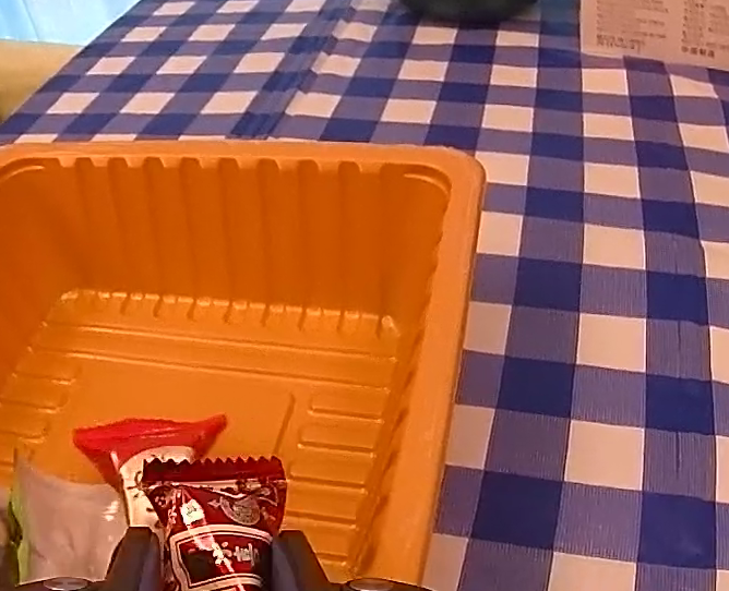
Input: Work out how far the spot at pixel (419,167) is from the camera's viewpoint. Use cm. Reply in plain English.
Output: Looks like 30.4 centimetres.
Input: From the camera's viewpoint, is the spot at pixel (339,85) closer in than the spot at pixel (51,420)?
Output: no
Input: What is the distance between the camera and the spot at pixel (491,60), in cm? Reply in plain English.
Output: The spot at pixel (491,60) sits about 50.2 centimetres away.
Input: how far the spot at pixel (183,581) from the spot at pixel (51,420)
Use cm. Reply in plain English.
Output: Somewhere around 19.7 centimetres.
